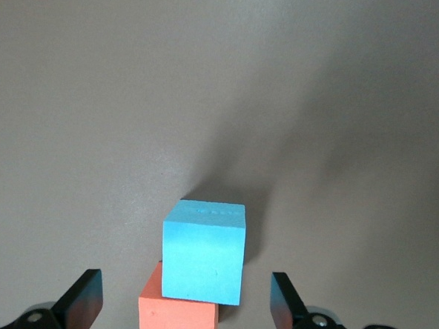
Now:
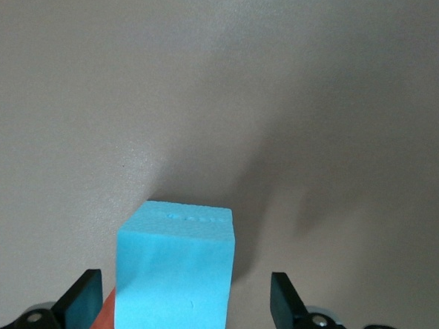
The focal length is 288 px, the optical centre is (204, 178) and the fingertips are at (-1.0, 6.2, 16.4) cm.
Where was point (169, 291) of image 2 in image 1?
[200, 263]
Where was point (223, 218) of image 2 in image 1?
[238, 211]
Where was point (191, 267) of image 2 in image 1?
[215, 246]
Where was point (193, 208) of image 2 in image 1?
[215, 205]
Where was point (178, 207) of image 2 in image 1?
[204, 204]
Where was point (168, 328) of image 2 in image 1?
[200, 290]
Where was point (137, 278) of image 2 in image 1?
[177, 254]
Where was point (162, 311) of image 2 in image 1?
[195, 278]
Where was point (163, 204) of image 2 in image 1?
[193, 202]
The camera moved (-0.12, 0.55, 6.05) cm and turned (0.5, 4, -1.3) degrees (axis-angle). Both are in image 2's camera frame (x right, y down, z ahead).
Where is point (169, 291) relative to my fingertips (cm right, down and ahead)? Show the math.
In image 1: (200, 263)
Lens distortion: small
With the camera's turn undone = (200, 263) rotated by (-0.5, -4, 1.3) degrees = (178, 266)
Disparity in y = 266 − 291 = -25 px
Pixels from centre = 266 − 178 = 88 px
Depth = (focal length × move down − pixels from centre × move ahead) ÷ disparity = (288 × 0.55 − 88 × 6.05) ÷ (-25) = (158.4 − 532.4) ÷ (-25) = -374 ÷ (-25) = 15.0 cm
Right of the camera = (x − centre x) × depth ÷ focal length = (169 − 204) × 15.0 ÷ 288 = -1.8 cm
Down from the camera = (y − centre y) × depth ÷ focal length = (291 − 178) × 15.0 ÷ 288 = 5.9 cm
Offset = (right, down, depth) − fingertips = (-1.8, 5.9, 15.0) − (-1.0, 6.2, 16.4) = (-0.8, -0.3, -1.4) cm
Is that point where the fingertips would close? yes
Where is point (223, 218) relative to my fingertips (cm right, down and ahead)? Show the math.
In image 1: (238, 211)
Lens distortion: small
With the camera's turn undone = (238, 211) rotated by (-0.5, -4, 1.3) degrees = (217, 214)
Disparity in x = 217 − 223 = -6 px, too small to triangulate
Depth by eye ≈ 17.7 cm
Right of the camera = (x − centre x) × depth ÷ focal length = (223 − 204) × 17.7 ÷ 288 = 1.2 cm
Down from the camera = (y − centre y) × depth ÷ focal length = (218 − 178) × 17.7 ÷ 288 = 2.5 cm
Offset = (right, down, depth) − fingertips = (1.2, 2.5, 17.7) − (-1.0, 6.2, 16.4) = (2.2, -3.7, 1.3) cm
Is that point where the fingertips would close? no
